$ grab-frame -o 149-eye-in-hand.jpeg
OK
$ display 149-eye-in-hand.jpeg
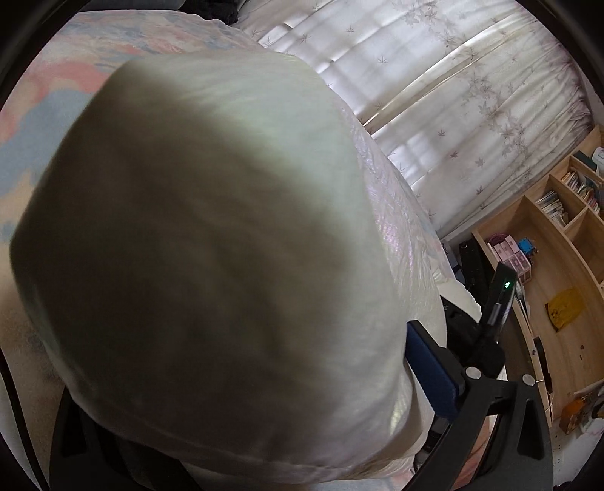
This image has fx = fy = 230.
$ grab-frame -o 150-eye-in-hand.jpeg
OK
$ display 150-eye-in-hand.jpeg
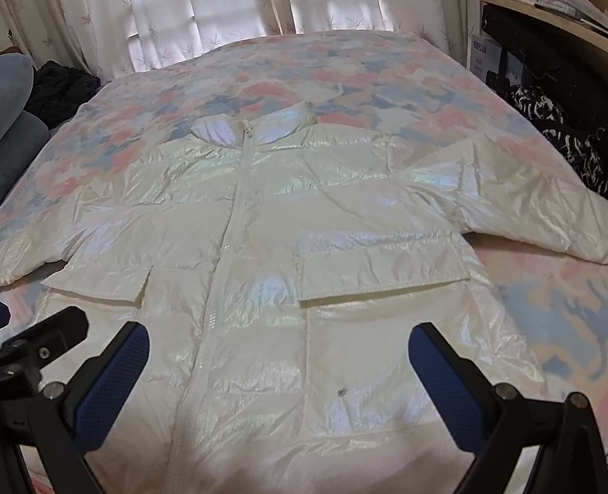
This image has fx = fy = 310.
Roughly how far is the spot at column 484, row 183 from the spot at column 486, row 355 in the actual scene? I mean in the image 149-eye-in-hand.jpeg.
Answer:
134.7 centimeters.
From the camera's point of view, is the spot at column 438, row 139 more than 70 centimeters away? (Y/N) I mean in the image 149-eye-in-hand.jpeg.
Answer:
Y.
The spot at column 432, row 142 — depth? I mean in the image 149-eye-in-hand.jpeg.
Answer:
110.3 centimeters.
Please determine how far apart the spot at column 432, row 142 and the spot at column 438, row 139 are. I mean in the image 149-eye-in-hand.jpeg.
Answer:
4.5 centimeters.
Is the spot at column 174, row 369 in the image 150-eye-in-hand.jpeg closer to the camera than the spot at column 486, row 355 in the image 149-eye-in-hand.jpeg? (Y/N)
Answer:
N.
